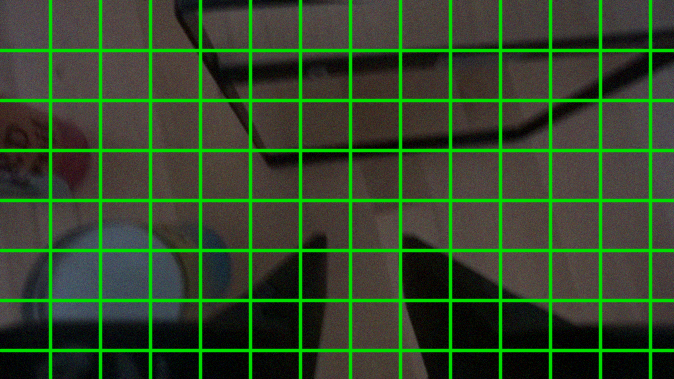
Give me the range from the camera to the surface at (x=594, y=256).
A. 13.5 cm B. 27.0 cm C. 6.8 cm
B.
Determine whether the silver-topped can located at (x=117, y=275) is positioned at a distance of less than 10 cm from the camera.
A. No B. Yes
A.
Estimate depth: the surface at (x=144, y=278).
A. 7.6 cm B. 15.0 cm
B.
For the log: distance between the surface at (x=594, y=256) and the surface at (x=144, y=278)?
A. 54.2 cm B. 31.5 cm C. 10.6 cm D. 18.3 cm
B.
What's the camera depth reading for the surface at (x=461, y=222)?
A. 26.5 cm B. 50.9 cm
A.
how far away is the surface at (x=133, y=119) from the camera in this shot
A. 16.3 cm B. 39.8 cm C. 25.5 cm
C.
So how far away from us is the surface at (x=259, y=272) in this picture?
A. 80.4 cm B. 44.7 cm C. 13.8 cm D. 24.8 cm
D.
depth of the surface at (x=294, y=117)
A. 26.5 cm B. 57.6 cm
A.
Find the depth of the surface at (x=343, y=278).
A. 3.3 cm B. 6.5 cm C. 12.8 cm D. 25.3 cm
D.
